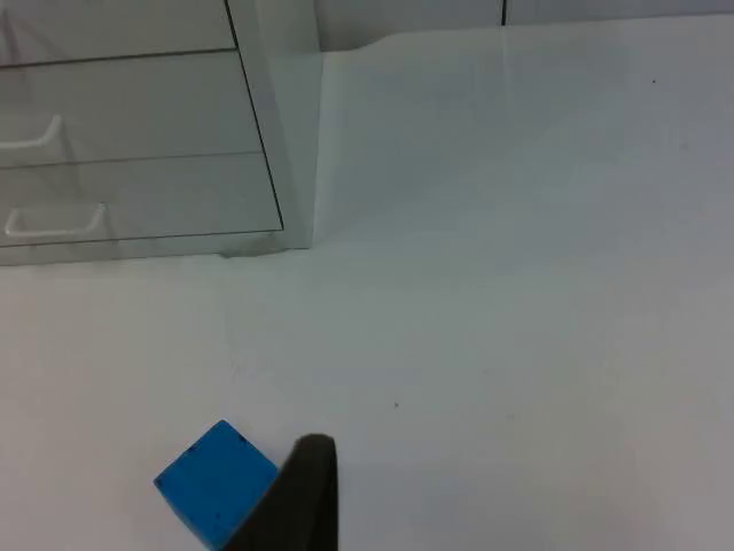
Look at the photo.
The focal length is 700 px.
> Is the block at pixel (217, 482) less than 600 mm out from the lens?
Yes.
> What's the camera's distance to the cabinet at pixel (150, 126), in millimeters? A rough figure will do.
Close to 453 mm.
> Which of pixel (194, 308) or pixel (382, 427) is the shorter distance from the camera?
Pixel (382, 427), I think.
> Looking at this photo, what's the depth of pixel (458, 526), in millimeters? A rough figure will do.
That's 392 mm.
